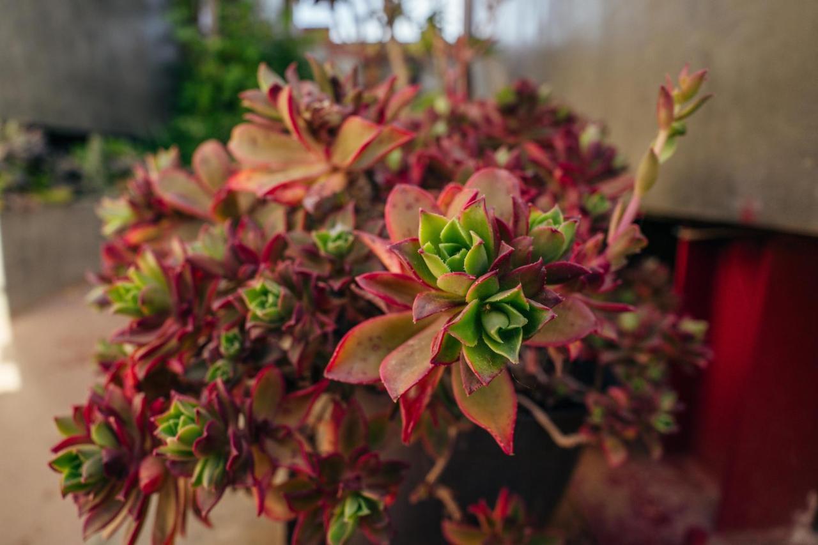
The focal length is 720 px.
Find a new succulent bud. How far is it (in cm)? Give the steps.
Pixel: (193, 441)
Endpoints: (171, 402), (218, 483)
Span in pixels = sqrt((218 - 171)^2 + (483 - 402)^2) = 94 px
Actual span: about 4.2 cm
Depth = focal length * actual span / span in pixels = 720 * 4.2 / 94 = 32.2 cm
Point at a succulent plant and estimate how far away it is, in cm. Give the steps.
Pixel: (365, 305)
Endpoints: (61, 422), (700, 103)
Span in pixels = sqrt((700 - 61)^2 + (422 - 103)^2) = 714 px
Actual span: about 36.3 cm
Depth = focal length * actual span / span in pixels = 720 * 36.3 / 714 = 36.6 cm
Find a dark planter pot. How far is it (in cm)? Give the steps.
Pixel: (491, 475)
Endpoints: (392, 515), (583, 419)
Span in pixels = sqrt((583 - 392)^2 + (515 - 419)^2) = 214 px
Actual span: about 14.2 cm
Depth = focal length * actual span / span in pixels = 720 * 14.2 / 214 = 47.8 cm
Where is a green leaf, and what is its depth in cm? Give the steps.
Pixel: (490, 407)
Endpoints: (455, 365), (513, 452)
Span in pixels = sqrt((513 - 455)^2 + (452 - 365)^2) = 105 px
Actual span: about 4.3 cm
Depth = focal length * actual span / span in pixels = 720 * 4.3 / 105 = 29.5 cm
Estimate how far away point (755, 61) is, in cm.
50.2
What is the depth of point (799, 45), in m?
0.46
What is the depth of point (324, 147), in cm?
39.1
